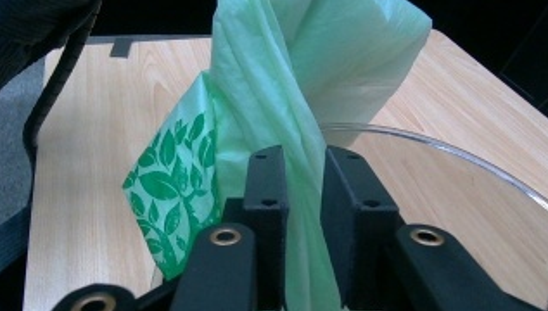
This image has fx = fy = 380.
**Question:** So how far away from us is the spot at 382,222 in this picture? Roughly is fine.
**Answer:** ~7 cm

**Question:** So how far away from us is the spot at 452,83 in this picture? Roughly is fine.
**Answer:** ~53 cm

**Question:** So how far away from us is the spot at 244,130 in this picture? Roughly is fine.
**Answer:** ~12 cm

